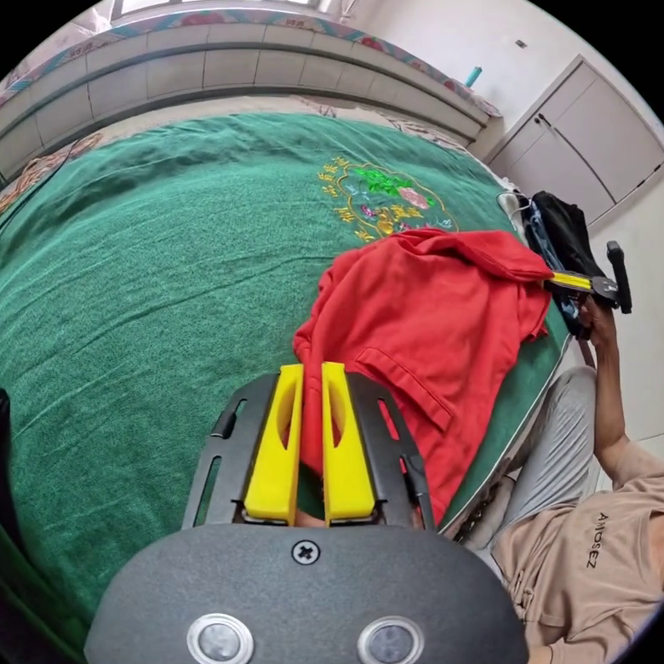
What is the depth value of point <374, 163>?
A) 113.3 cm B) 60.7 cm C) 32.5 cm

B) 60.7 cm

Ranking point <486, 534> and point <140, 464> by distance from the camera, which comes out farther?
A) point <140, 464> B) point <486, 534>

B) point <486, 534>

Which is the closer of the two, point <270, 186> or point <265, 260>?
A) point <265, 260> B) point <270, 186>

A) point <265, 260>

So how far away from us is point <218, 190> in this picture?
A) 70.9 cm B) 133.5 cm C) 37.6 cm

C) 37.6 cm

Tell me the distance from the camera to point <363, 203>.
A) 50.0 cm B) 30.7 cm C) 81.2 cm

A) 50.0 cm

How far do you reckon point <140, 464> is from point <218, 190>?
A) 11.1 cm B) 45.1 cm C) 28.3 cm D) 17.7 cm

B) 45.1 cm

